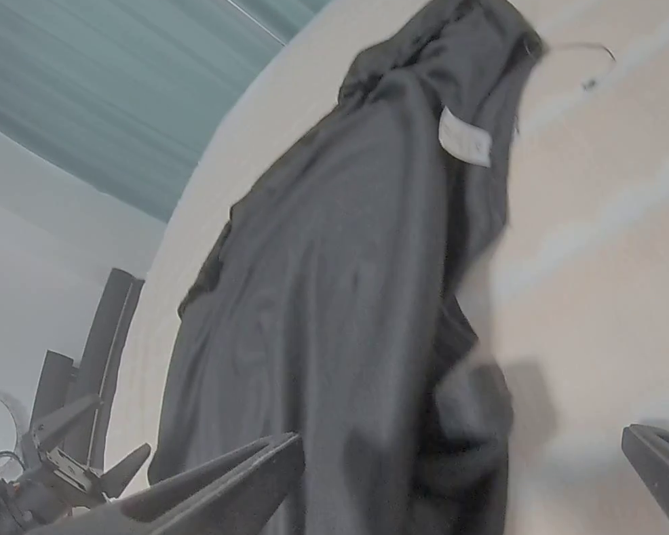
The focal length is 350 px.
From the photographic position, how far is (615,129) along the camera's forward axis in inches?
4.36

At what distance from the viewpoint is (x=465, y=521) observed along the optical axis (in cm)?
10.3

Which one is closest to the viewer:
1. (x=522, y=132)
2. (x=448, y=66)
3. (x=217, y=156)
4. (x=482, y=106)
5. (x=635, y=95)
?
(x=635, y=95)

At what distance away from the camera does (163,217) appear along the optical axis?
8.502 feet

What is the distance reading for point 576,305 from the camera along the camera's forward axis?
0.102 meters

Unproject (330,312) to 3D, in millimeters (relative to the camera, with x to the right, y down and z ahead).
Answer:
(-3, 26, 209)

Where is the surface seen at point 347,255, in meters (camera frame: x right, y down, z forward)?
(0.007, -0.007, 0.221)

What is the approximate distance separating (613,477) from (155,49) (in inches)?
83.56

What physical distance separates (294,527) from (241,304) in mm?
208

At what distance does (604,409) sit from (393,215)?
0.145m

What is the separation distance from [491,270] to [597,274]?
4.6 centimetres

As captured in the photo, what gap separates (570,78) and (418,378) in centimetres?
16.8

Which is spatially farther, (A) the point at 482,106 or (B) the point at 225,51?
(B) the point at 225,51

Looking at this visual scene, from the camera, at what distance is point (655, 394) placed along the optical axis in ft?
0.232

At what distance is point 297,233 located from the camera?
29.8 cm

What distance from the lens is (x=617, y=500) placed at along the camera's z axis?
0.223ft

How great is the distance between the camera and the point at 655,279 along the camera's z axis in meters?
0.081

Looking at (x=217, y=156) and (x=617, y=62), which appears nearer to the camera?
(x=617, y=62)

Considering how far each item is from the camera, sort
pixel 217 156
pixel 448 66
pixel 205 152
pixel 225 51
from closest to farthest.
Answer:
pixel 448 66 → pixel 217 156 → pixel 205 152 → pixel 225 51

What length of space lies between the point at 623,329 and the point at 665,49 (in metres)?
0.141

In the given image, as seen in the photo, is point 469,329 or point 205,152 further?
point 205,152

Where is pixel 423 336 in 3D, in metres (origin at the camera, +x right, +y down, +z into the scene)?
(0.035, 0.028, 0.137)

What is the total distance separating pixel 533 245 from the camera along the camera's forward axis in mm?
126
